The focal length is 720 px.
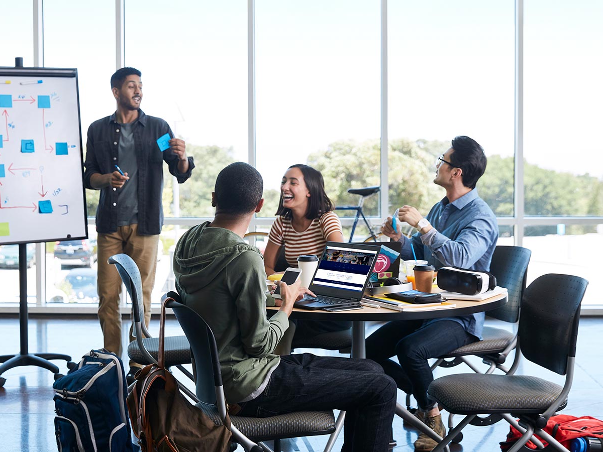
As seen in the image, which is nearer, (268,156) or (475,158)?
(475,158)

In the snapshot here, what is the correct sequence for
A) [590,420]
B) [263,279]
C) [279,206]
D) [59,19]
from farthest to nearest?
[59,19] > [279,206] > [590,420] > [263,279]

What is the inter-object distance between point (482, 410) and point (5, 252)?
16.3 ft

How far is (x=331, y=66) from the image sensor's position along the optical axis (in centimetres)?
614

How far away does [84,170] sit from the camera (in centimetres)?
467

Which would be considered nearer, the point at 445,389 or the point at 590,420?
the point at 445,389

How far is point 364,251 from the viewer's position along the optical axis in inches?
111

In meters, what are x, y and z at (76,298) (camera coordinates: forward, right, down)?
(6.21, -1.98, 0.64)

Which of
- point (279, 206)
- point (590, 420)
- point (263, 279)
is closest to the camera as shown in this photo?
point (263, 279)

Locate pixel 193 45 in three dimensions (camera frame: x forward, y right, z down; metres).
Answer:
(6.13, -0.93, -1.56)

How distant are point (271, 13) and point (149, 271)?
106 inches

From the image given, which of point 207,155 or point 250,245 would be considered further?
point 207,155

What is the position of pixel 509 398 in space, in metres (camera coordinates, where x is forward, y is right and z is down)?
(2.46, 0.70, 0.58)

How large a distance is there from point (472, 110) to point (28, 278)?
411cm

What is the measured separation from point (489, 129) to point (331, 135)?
4.41 ft

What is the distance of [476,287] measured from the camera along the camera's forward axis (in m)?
2.84

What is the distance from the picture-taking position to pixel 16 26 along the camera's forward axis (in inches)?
238

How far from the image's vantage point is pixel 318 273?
9.48ft

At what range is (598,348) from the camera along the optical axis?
5062mm

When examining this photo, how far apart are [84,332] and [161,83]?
7.25 feet

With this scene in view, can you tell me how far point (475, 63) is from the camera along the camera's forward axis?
6131mm

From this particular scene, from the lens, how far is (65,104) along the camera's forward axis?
4556 mm

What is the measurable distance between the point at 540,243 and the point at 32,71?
4308 millimetres
